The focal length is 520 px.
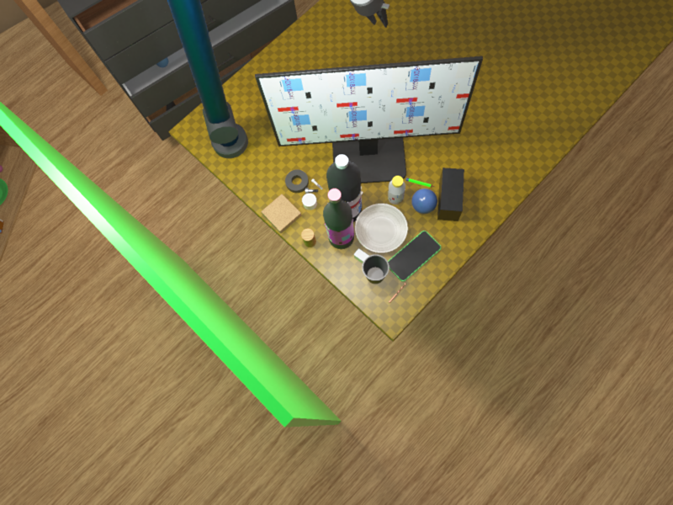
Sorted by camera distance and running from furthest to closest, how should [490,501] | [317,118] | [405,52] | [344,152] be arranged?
[490,501] → [405,52] → [344,152] → [317,118]

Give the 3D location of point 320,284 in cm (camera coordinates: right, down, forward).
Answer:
(-7.2, 13.8, 228.7)

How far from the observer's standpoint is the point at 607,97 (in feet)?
5.32

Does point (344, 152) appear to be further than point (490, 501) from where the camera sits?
No

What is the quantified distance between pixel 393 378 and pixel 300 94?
4.233ft

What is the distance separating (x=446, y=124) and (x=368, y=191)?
29.9cm

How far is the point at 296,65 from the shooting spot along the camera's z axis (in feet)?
5.68

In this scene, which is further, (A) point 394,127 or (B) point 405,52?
(B) point 405,52

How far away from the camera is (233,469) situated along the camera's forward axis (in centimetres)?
207.4

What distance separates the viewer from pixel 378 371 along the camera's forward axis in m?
2.15

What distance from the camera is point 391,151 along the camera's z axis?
160.0cm

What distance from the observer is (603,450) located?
6.590 ft

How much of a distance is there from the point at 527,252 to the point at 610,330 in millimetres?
453

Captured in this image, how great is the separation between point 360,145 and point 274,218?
333 mm

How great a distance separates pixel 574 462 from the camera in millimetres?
2002

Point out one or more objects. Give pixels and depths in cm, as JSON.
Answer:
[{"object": "monitor", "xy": [370, 108], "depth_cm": 134.9}, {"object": "box", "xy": [281, 214], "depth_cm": 154.4}, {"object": "bottle", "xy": [396, 190], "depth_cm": 147.3}, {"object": "bowl", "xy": [381, 228], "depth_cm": 153.0}]

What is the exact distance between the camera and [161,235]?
240.8cm

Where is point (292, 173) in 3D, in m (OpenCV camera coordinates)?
(-0.134, -0.239, 1.588)
